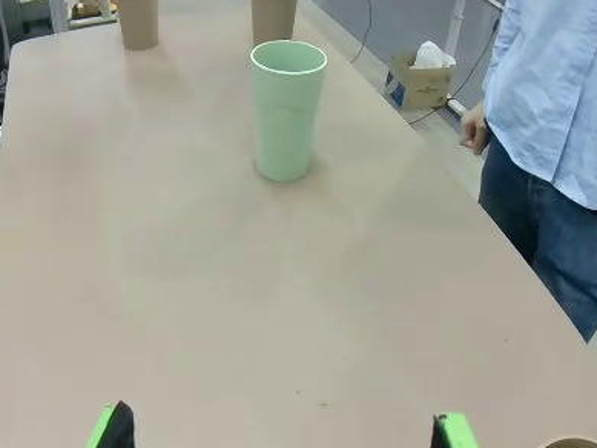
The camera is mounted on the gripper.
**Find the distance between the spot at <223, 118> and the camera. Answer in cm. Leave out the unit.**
79.8

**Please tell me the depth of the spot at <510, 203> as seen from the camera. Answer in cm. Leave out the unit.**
93.4

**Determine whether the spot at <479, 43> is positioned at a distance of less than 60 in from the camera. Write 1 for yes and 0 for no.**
0

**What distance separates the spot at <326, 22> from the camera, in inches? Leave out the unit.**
133.4

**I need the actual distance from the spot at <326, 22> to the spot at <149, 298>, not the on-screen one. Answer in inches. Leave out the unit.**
125.2

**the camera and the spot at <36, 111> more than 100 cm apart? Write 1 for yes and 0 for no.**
0

